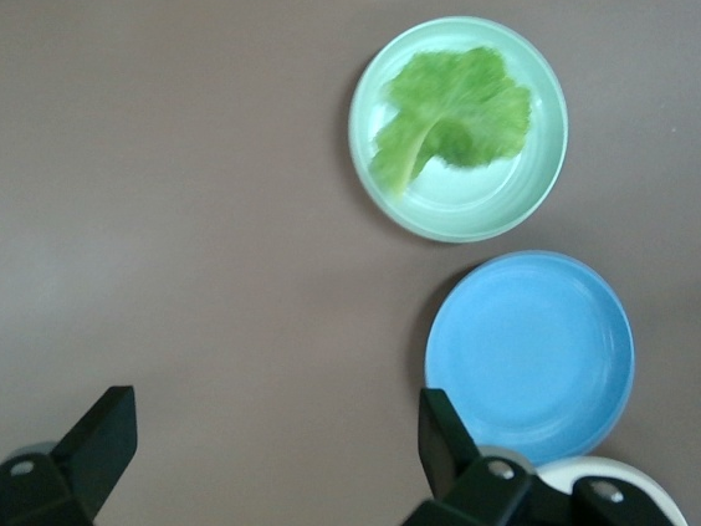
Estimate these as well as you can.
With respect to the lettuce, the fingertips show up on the left side of the frame.
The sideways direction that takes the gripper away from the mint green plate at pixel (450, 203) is left.
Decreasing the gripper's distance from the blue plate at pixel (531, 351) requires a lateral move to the right.
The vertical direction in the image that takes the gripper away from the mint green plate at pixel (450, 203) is down.
